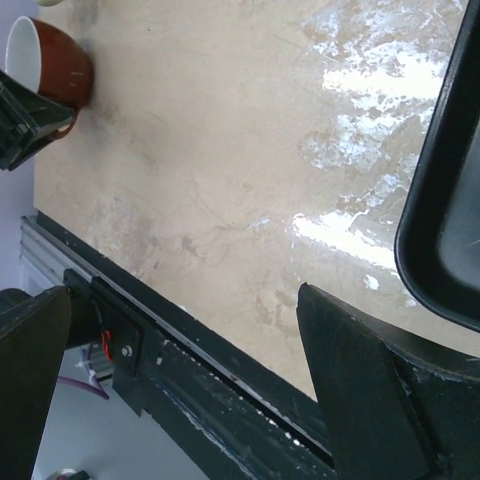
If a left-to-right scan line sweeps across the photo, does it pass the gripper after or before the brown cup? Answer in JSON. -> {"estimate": "after"}
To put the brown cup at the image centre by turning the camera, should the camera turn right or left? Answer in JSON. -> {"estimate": "left"}
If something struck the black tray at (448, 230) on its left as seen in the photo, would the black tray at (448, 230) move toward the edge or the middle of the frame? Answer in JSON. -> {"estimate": "the edge"}
